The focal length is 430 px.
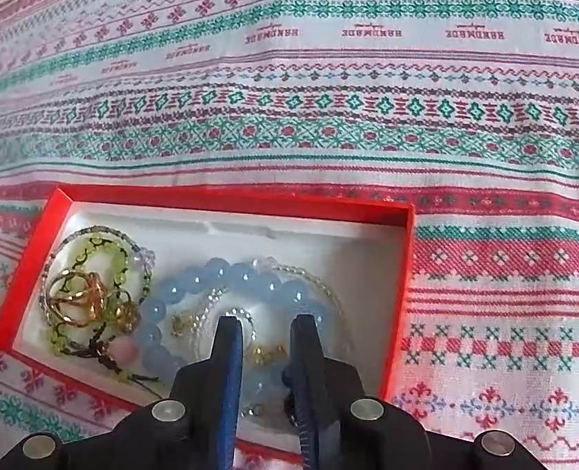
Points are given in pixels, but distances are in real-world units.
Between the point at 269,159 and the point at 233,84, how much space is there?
74 millimetres

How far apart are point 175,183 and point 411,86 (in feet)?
0.496

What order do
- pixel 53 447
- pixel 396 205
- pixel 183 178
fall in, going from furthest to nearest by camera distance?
pixel 183 178 > pixel 396 205 > pixel 53 447

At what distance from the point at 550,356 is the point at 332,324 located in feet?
0.305

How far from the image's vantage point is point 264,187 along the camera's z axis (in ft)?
0.711

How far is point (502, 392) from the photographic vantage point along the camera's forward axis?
150 mm

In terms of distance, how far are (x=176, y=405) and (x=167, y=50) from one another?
1.003 feet

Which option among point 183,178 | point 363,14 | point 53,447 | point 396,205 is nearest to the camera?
point 53,447

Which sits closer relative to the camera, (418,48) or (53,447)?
(53,447)

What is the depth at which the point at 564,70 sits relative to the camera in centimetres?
21.7

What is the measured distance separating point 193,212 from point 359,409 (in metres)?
0.127

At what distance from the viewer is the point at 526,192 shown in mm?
181

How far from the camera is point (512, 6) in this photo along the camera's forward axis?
23.4 centimetres

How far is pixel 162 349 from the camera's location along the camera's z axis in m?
0.160

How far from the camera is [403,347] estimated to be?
17.5cm

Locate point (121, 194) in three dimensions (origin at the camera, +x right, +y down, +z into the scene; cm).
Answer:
(-7.9, -1.9, 19.1)

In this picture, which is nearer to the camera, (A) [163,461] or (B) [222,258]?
(A) [163,461]

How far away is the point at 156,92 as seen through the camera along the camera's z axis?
0.270m

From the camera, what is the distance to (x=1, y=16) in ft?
1.352

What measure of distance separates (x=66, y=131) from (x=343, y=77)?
0.671ft

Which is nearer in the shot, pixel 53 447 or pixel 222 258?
pixel 53 447

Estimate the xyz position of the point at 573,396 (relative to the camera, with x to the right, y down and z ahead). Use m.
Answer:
(0.116, 0.066, 0.137)

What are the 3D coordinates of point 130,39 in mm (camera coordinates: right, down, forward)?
(-140, -173, 332)
